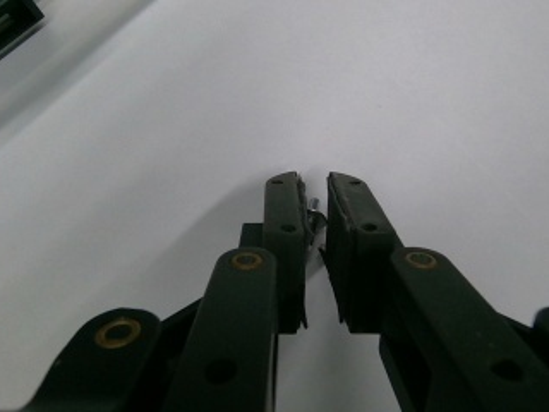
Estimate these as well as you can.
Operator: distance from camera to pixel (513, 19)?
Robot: Approximately 5.2 inches.
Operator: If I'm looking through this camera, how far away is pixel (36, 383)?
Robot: Approximately 3.9 inches.
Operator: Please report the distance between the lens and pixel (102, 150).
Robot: Approximately 4.2 inches.
